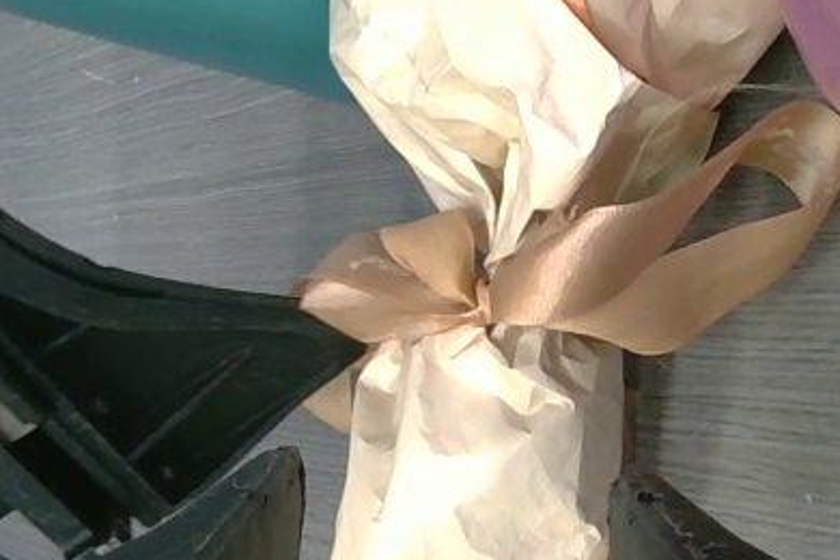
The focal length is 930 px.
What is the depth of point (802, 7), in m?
0.16
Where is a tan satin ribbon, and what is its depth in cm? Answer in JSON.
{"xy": [595, 283], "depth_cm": 21.2}
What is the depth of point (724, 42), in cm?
21.1
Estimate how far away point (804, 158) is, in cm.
22.7
